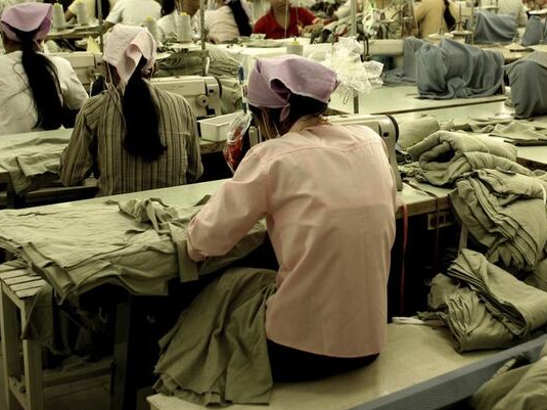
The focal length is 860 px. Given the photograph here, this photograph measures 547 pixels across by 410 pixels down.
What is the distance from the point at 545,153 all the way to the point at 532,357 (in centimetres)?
149

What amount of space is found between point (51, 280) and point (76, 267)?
0.23ft

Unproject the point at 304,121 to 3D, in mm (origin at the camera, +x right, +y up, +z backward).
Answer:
(81, 220, -2262)

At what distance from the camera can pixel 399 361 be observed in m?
2.34

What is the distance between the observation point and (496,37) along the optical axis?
7.17 meters

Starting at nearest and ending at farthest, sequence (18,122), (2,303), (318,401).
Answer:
(318,401) → (2,303) → (18,122)

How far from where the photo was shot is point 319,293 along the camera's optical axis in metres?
2.14

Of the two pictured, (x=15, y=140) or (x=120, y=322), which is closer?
(x=120, y=322)

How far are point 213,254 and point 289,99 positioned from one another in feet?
1.47

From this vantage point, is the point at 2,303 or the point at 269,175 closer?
the point at 269,175

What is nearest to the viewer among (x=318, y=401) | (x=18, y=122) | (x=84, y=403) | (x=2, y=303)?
(x=318, y=401)

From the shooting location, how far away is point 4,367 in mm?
2834

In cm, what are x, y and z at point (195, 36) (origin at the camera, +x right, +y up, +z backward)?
(-61, 133, -684)

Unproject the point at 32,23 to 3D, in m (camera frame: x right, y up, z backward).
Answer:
(-1.09, 0.82, -3.97)

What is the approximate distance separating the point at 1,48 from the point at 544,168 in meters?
3.25

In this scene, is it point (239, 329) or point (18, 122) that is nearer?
point (239, 329)

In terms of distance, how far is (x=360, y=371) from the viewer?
7.45 ft

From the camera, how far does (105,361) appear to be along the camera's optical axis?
3.11 metres

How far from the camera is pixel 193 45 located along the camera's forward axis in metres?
6.03

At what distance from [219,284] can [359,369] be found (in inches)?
17.2

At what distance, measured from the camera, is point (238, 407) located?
2.09 metres

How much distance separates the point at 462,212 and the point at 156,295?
109 centimetres

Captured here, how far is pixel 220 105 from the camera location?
13.8 ft
